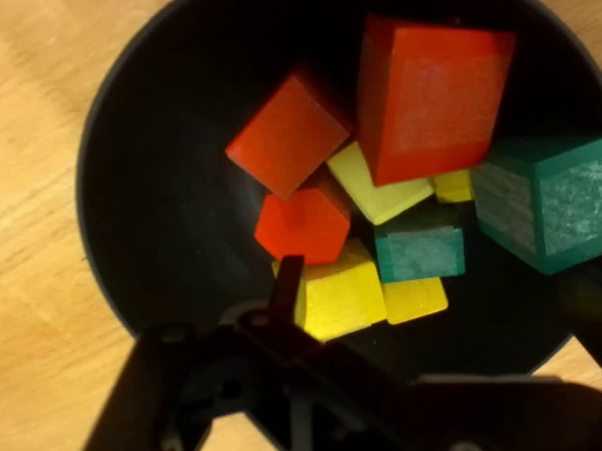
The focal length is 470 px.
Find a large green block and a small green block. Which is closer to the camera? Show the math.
Large green block: pixel (549, 199), depth ≈ 13.8 cm
Small green block: pixel (424, 253), depth ≈ 18.8 cm
Depths: 13.8 < 18.8
Answer: large green block
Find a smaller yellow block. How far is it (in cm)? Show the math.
Position in the image: (416, 300)
Opposite edges: (385, 304), (445, 294)
Size in pixels = √((445 - 385)² + (304 - 294)²) = 61 px
Actual size ≈ 2.6 cm
Depth = focal length × actual size / size in pixels = 470 × 2.6 / 61 = 20.0 cm
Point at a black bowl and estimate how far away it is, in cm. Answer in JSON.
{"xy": [170, 212], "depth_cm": 18.1}
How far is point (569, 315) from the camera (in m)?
0.155
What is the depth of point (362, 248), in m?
0.200
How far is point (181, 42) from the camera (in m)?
0.141
